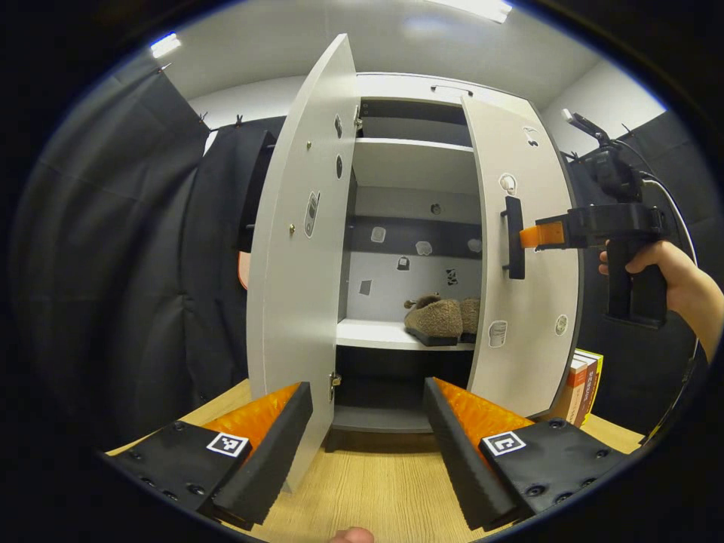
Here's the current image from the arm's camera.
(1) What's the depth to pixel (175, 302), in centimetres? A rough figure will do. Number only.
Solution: 68
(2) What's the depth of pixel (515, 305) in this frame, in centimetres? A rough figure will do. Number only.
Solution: 34
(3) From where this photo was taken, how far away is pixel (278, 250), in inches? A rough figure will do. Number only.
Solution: 7
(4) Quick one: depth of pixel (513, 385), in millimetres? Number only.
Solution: 328
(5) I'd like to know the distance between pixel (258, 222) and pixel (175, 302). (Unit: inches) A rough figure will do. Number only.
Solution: 32
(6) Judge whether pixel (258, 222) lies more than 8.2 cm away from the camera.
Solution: Yes.
